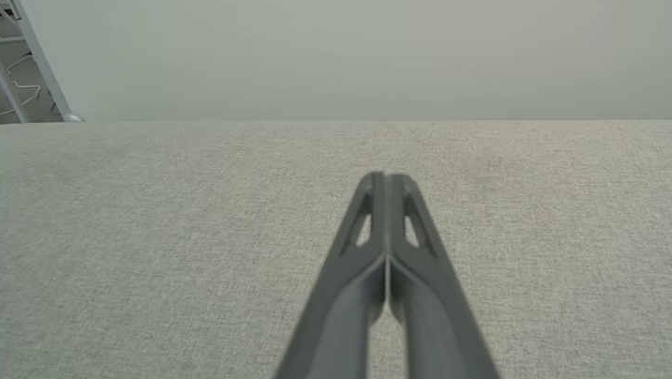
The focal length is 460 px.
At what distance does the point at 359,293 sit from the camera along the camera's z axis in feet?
0.248

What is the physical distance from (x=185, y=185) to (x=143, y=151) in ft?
0.310

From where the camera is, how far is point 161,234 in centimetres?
33.5

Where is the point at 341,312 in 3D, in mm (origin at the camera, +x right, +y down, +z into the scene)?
(1, 18, 72)

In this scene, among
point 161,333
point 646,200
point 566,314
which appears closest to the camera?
point 566,314

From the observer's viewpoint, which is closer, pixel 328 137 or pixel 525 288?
pixel 525 288

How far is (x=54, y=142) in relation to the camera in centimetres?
50.2

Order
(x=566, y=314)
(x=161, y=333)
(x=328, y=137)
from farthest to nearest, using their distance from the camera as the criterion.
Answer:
(x=328, y=137) → (x=161, y=333) → (x=566, y=314)

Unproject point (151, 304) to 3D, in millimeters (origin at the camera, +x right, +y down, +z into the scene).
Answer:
(-107, 66, 283)

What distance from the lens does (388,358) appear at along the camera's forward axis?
0.233 meters

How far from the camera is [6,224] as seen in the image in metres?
0.372

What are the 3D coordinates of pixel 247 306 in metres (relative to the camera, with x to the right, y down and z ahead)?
(-0.049, 0.065, 0.272)

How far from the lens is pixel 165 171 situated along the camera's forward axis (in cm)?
40.9

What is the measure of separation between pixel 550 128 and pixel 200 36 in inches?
20.77

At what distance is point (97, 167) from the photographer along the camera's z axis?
0.432 m

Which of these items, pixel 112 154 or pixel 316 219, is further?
pixel 112 154

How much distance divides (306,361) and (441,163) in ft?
1.063

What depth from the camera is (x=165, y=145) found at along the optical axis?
0.458 m

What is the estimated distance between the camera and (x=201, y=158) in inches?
16.74

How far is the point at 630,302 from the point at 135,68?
773mm

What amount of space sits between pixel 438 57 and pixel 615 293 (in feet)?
1.428

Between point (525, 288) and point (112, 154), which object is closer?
point (525, 288)

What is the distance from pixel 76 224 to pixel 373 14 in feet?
1.407
